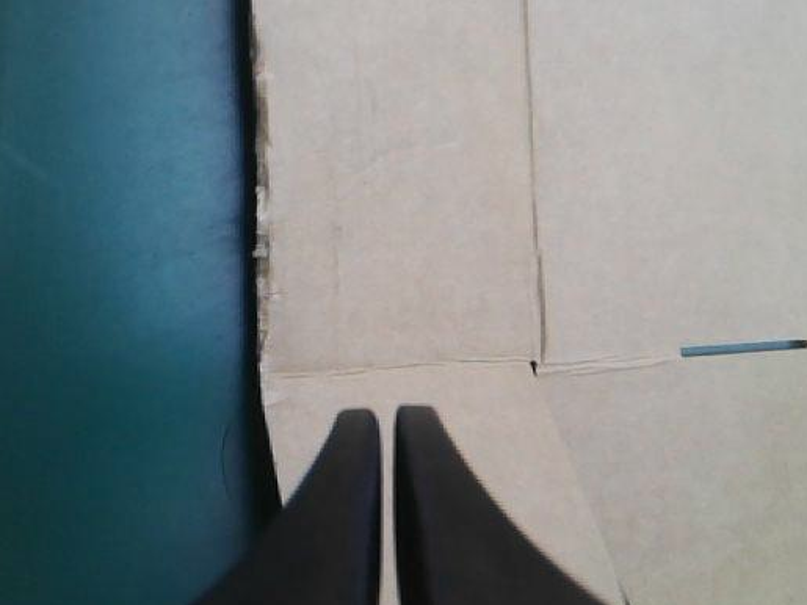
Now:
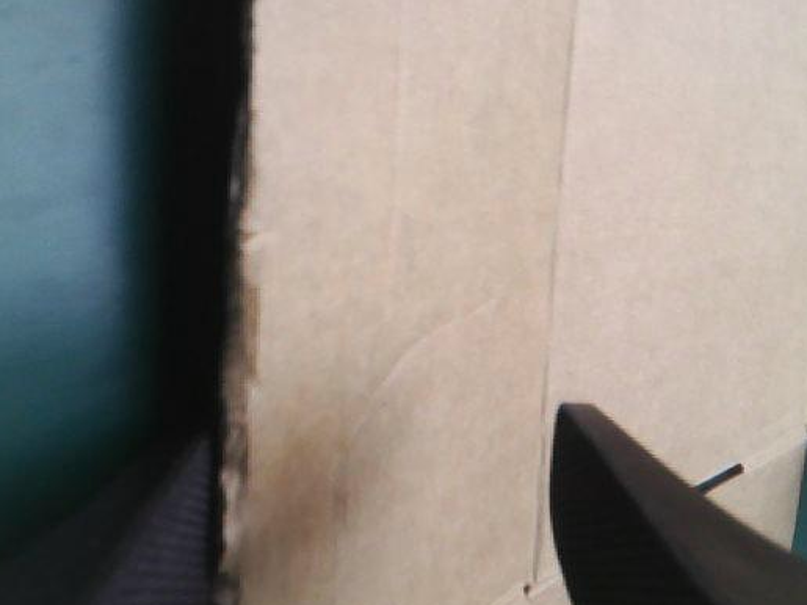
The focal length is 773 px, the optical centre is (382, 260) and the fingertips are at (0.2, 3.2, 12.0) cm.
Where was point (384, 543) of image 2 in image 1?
[376, 267]
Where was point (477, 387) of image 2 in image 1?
[449, 197]
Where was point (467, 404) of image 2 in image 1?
[441, 204]
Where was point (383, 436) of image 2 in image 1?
[367, 203]
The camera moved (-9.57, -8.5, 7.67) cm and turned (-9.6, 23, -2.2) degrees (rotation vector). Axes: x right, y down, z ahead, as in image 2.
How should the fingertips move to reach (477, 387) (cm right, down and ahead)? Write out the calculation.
In image 1: (449, 197)
Lens distortion: small
With the camera's turn undone = (449, 197) rotated by (9.6, -23, 2.2) degrees = (132, 52)
Parallax in x = 132 - 477 = -345 px
Pixels from centre = 132 - 382 = -250 px
Depth = (focal length · move right - pixels from centre · move ahead) / parallax = (773 · (-9.57) - (-250) · 7.67) / (-345) = (-7397.61 - (-1917.5)) / (-345) = -5480.11 / (-345) = 15.9 cm
Right of the camera = (x - centre x) · depth / focal length = (477 - 382) · 15.9 / 773 = 2.0 cm
Down from the camera = (y - centre y) · depth / focal length = (387 - 260) · 15.9 / 773 = 2.6 cm
Offset = (right, down, depth) - fingertips = (2.0, 2.6, 15.9) - (0.2, 3.2, 12.0) = (1.8, -0.6, 3.9) cm
If I closed now, would that point be between the fingertips? no
